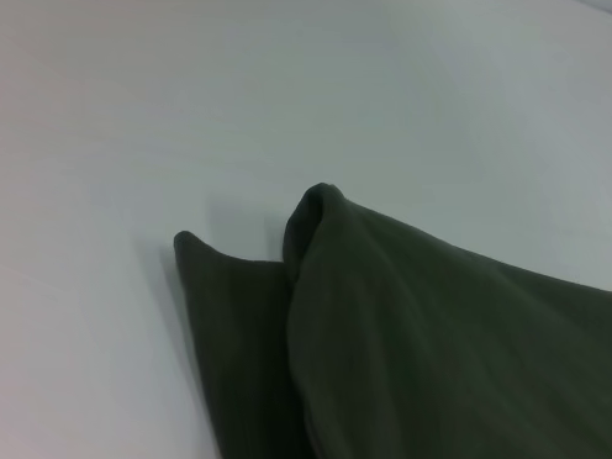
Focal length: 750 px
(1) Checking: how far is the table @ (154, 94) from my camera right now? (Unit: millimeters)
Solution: 430 mm
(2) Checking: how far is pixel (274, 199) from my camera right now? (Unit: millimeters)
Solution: 400 mm
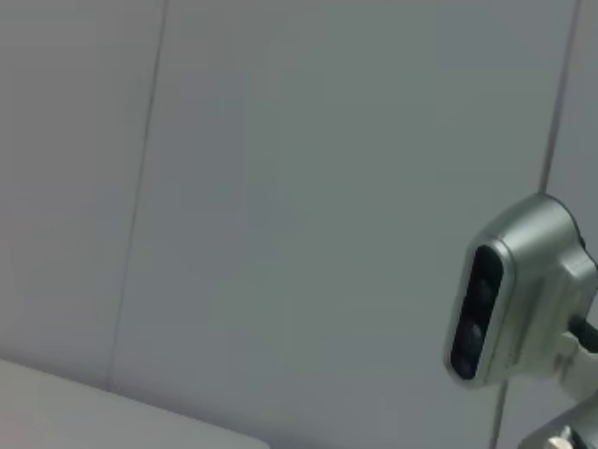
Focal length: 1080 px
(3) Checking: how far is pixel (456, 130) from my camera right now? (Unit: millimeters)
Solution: 895 mm
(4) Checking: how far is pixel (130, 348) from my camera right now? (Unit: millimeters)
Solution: 1027 mm
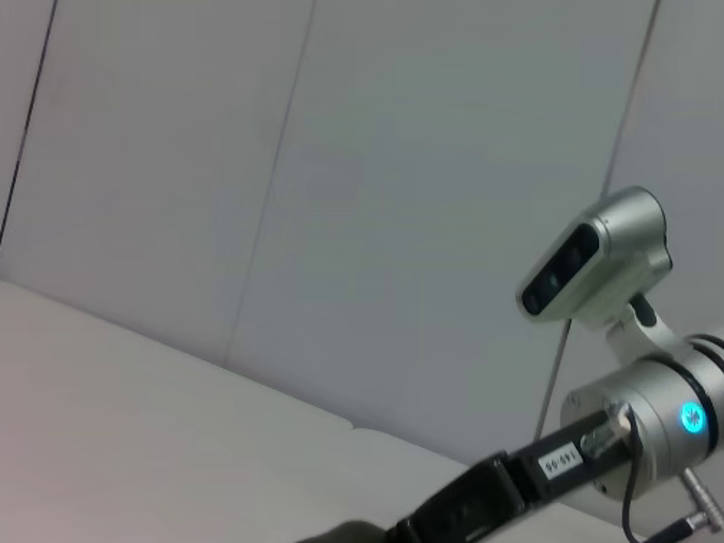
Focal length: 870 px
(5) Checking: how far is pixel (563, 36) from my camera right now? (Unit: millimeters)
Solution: 872 mm
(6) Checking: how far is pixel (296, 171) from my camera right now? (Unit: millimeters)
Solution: 1003 mm
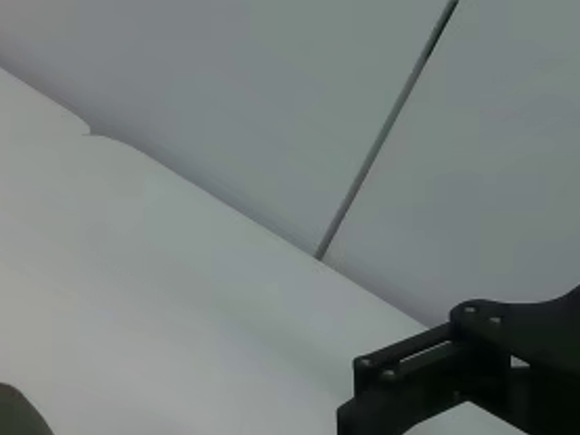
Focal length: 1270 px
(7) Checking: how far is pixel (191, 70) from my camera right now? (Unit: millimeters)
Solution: 917 mm
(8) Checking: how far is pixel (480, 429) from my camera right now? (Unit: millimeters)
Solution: 724 mm
